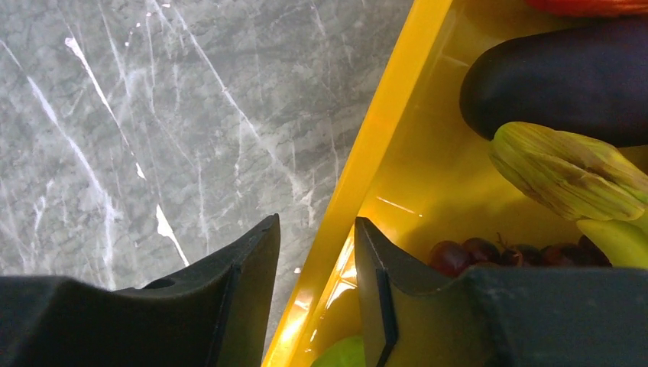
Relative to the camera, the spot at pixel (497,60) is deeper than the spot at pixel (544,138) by 2.6 centimeters.
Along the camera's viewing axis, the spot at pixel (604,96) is 12.2 centimeters out.
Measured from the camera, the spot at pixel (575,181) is 10.1 centimeters away.
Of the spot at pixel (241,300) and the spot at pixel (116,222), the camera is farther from the spot at pixel (116,222).
